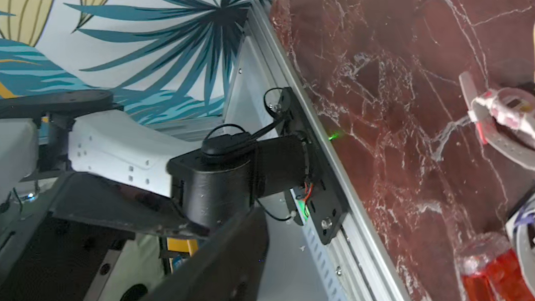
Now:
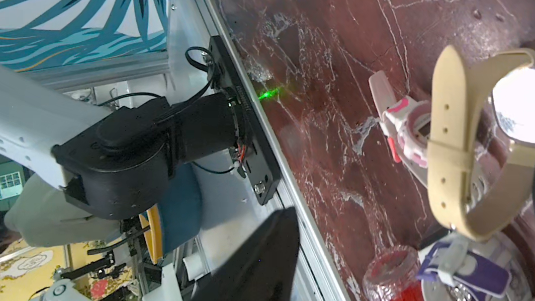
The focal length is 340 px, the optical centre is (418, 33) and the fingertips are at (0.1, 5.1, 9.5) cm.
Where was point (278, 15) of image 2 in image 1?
[358, 55]
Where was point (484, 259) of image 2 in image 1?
out of view
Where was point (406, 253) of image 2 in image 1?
[489, 237]
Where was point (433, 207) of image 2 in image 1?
out of view
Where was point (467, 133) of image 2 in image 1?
out of view
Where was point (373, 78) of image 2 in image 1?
[462, 77]
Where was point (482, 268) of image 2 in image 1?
out of view
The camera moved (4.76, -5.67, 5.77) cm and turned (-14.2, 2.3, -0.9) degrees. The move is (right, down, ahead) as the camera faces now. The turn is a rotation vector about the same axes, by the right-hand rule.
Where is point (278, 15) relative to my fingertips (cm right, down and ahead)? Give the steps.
Same point in image 1: (358, 55)
Lens distortion: small
Without the rotation = (358, 55) rotated by (14.2, -2.3, 0.9) degrees = (343, -31)
Disparity in x = 343 − 278 = 65 px
Pixels from centre = 343 − 418 = -75 px
Depth = (focal length × move right − pixels from centre × move ahead) / disparity = (340 × 4.76 − (-75) × 5.77) / 65 = (1618.4 − (-432.75)) / 65 = 2051.15 / 65 = 31.6 cm
Right of the camera ≈ -13.0 cm
Down from the camera ≈ -1.5 cm
Offset = (right, down, depth) − fingertips = (-13.0, -1.5, 31.6) − (0.1, 5.1, 9.5) = (-13.1, -6.6, 22.1) cm
Between the fingers? no
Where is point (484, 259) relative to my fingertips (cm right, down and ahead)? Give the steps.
Same point in image 1: out of view, so can't triangulate
Depth ≈ 15.3 cm
Right of the camera ≈ 3.0 cm
Down from the camera ≈ 9.5 cm
Offset = (right, down, depth) − fingertips = (3.0, 9.5, 15.3) − (0.1, 5.1, 9.5) = (2.9, 4.4, 5.8) cm
Between the fingers? no
